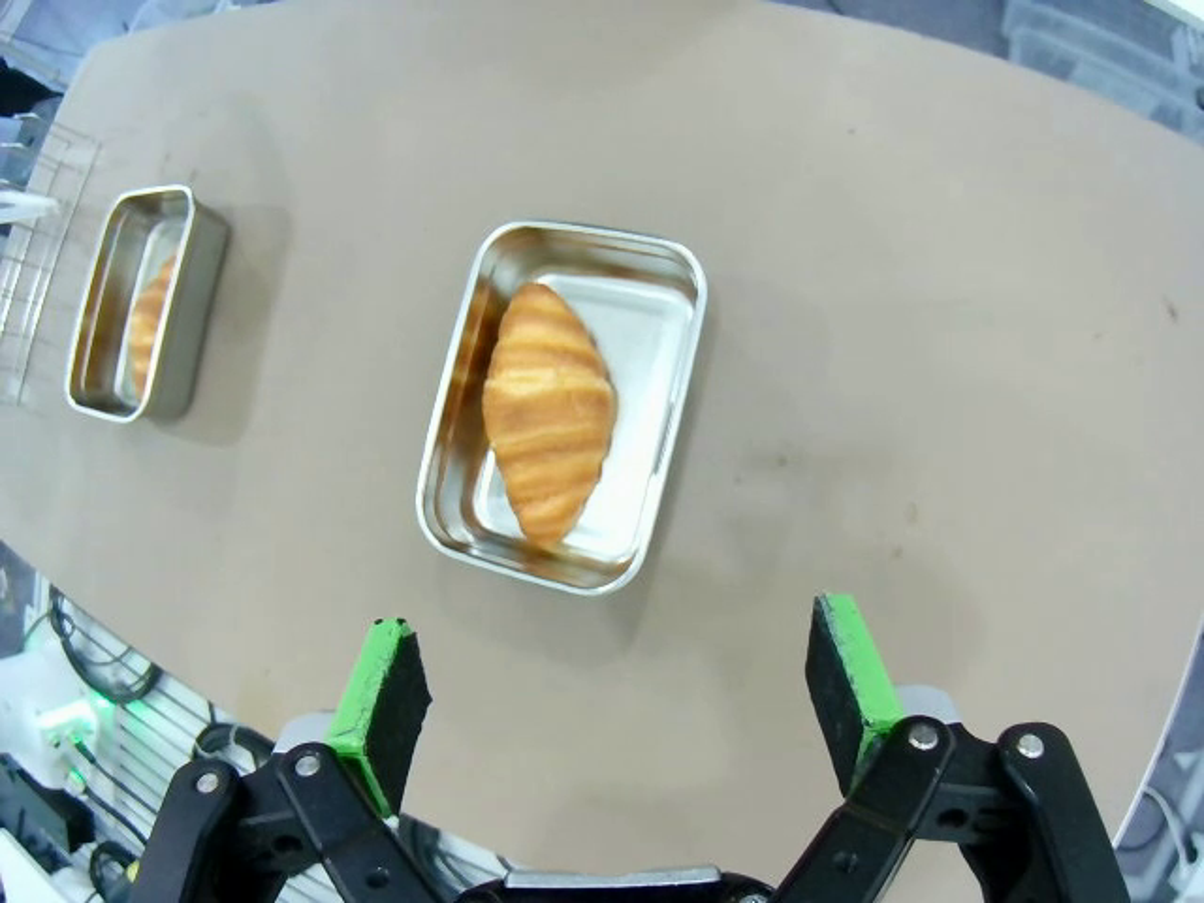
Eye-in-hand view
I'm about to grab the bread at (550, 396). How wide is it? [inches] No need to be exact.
3 inches
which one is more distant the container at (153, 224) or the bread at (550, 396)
the container
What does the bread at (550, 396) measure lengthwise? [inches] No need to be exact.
6 inches
